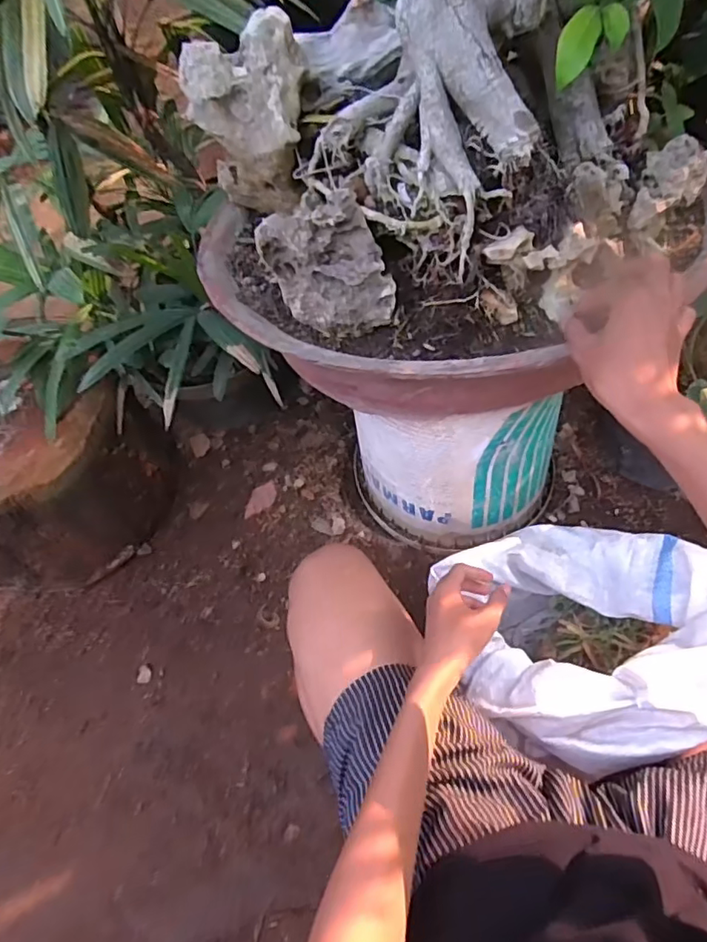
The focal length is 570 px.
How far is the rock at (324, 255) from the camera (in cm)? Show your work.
Opposite edges: (304, 192), (368, 332)
True size ~ 12.0 cm
Size in the image = sqrt((368 - 304)**2 + (332 - 192)**2) = 154 px
Depth = focal length * true size / size in the image = 570 * 12.0 / 154 = 44.4 cm
